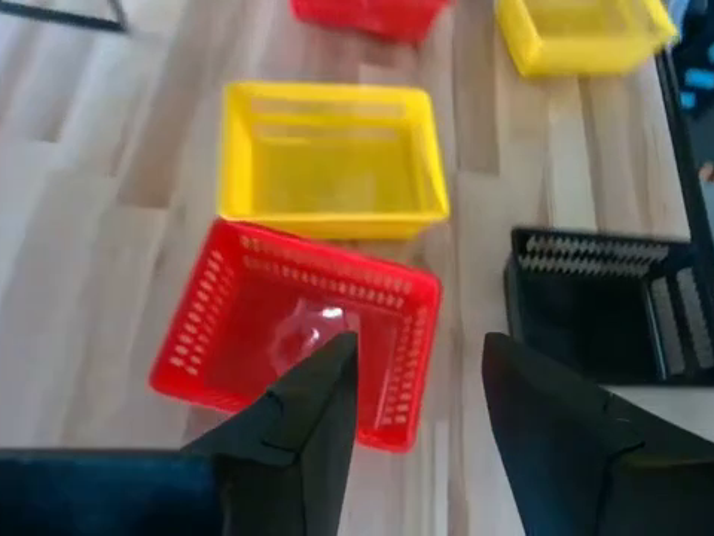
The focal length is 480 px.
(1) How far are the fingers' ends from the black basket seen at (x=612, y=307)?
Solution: 33.8 centimeters
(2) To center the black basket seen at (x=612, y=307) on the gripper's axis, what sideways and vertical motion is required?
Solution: right by 17.6 centimeters and down by 10.7 centimeters
